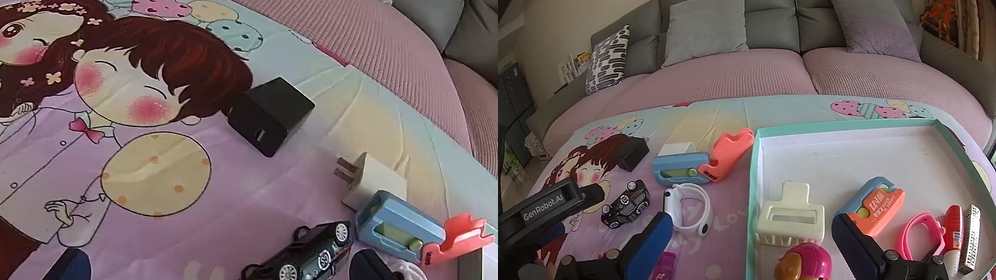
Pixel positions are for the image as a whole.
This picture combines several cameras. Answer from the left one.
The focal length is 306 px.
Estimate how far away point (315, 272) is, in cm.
14.0
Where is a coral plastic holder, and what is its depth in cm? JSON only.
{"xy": [461, 242], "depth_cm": 16.5}
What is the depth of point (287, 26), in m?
0.361
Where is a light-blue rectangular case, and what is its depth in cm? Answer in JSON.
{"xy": [397, 232], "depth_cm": 17.3}
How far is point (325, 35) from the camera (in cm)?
36.9
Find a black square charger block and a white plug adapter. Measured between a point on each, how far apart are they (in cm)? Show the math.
Black square charger block: pixel (270, 116), depth ≈ 19.0 cm
White plug adapter: pixel (370, 183), depth ≈ 18.7 cm
Difference across the image ≈ 8.1 cm
Depth difference = 19.0 − 18.7 = 0.3 cm
Distance = √(difference across the image² + depth difference²) = √(8.1² + 0.3²) = 8.1 cm
